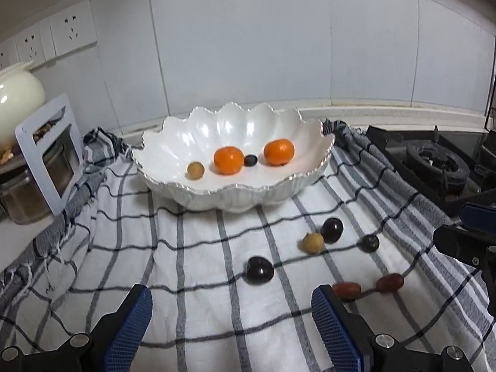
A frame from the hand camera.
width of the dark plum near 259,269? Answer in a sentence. To fit around the dark plum near 259,269, the fingers should spread 2.9 cm.
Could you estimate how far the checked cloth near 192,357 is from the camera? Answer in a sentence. The depth of the checked cloth near 192,357 is 20.0 cm.
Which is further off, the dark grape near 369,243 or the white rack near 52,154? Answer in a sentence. In terms of distance to the camera, between the dark grape near 369,243 and the white rack near 52,154 the larger belongs to the white rack.
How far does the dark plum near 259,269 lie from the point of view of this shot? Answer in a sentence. The dark plum near 259,269 is at a depth of 24.3 cm.
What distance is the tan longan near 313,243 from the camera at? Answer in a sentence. The z-distance from the camera to the tan longan near 313,243 is 26.6 cm.
